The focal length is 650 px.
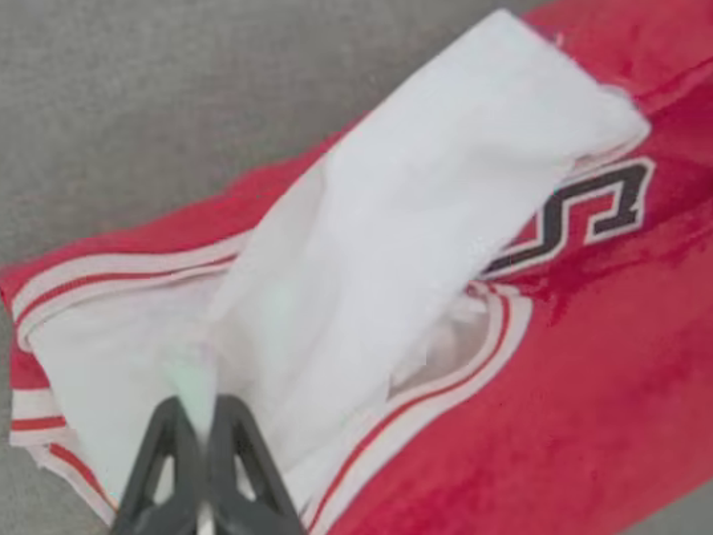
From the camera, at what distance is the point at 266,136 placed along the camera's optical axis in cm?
24.0

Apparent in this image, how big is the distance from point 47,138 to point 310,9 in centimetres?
10.7

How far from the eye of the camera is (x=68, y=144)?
0.224m

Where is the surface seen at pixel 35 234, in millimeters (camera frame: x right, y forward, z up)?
(-112, 217, 13)

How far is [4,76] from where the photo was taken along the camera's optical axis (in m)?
0.223

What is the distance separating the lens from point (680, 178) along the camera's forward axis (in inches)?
10.07

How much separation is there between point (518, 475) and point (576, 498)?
24 mm

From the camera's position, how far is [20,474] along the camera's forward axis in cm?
21.0

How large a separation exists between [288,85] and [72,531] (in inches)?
7.07

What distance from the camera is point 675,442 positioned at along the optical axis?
0.257 meters

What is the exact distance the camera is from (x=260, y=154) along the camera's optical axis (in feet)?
0.783

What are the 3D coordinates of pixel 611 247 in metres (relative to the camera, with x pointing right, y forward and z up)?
(0.089, 0.258, 0.007)

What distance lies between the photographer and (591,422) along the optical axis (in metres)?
0.250

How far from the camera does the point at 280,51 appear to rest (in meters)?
0.246

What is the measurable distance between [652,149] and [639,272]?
0.142ft

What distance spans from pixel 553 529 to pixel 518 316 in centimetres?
8.1

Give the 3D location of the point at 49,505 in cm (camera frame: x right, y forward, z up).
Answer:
(-10.7, 21.2, -8.4)

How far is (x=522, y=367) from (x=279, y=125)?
0.397ft
